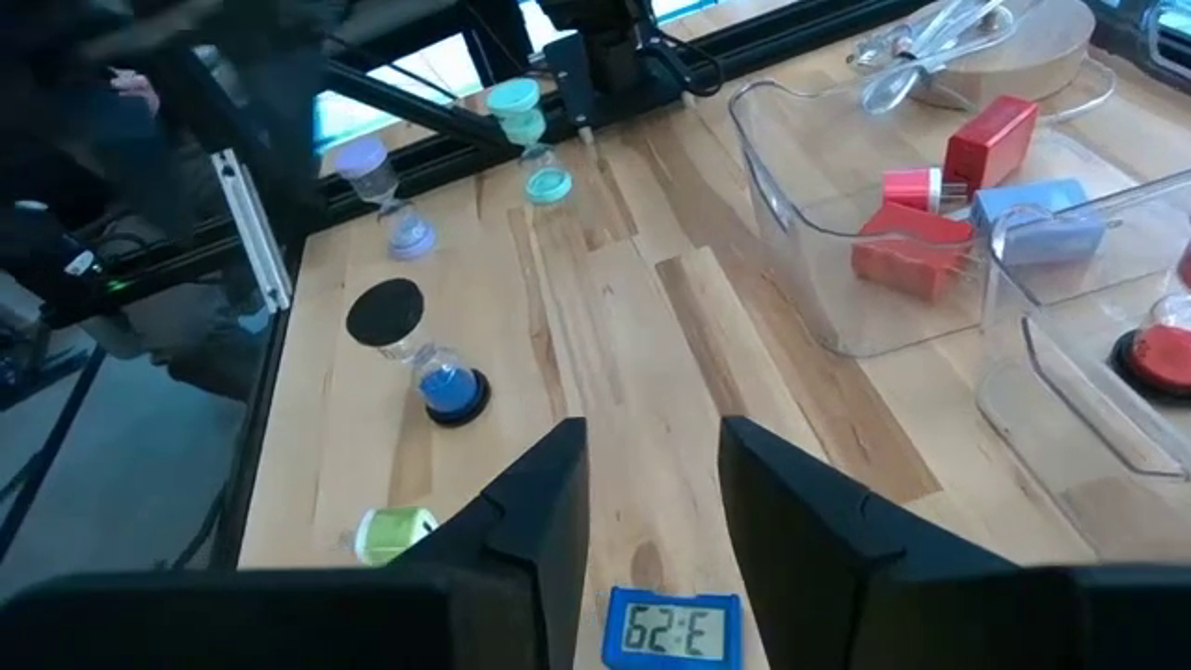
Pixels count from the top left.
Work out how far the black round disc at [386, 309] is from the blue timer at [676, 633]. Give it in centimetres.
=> 22.9 centimetres
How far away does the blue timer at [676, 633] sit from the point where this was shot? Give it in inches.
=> 10.8 inches
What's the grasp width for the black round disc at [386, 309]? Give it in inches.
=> 1.8 inches
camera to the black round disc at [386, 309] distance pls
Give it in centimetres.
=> 34.2 centimetres
